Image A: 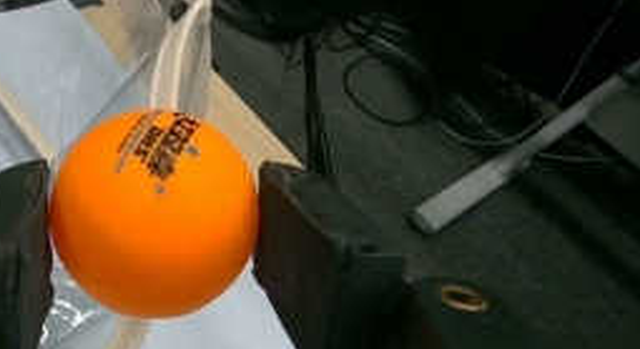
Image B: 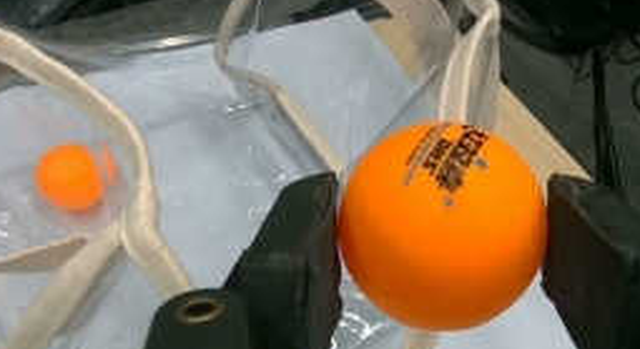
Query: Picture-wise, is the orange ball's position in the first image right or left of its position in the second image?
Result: left
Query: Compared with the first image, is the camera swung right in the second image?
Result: no
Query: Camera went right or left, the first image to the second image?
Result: left
